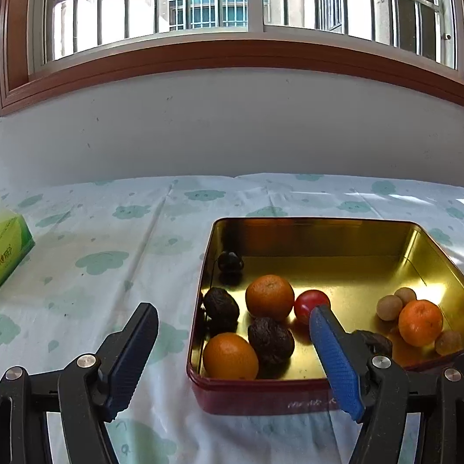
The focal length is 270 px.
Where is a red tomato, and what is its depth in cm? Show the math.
Position in the image: (312, 298)
Opposite edges: (295, 316), (325, 293)
Size in the image = sqrt((325 - 295)**2 + (316 - 293)**2) = 38 px
Real size ~ 3.0 cm
Distance = focal length * real size / size in the image = 270 * 3.0 / 38 = 21.3 cm
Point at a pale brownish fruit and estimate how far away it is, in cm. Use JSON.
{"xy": [390, 306], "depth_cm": 20.1}
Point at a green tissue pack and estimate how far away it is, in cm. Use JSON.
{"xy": [7, 241], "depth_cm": 25.7}
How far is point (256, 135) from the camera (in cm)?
59.0
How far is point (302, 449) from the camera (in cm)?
12.4
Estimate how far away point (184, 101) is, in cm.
55.1
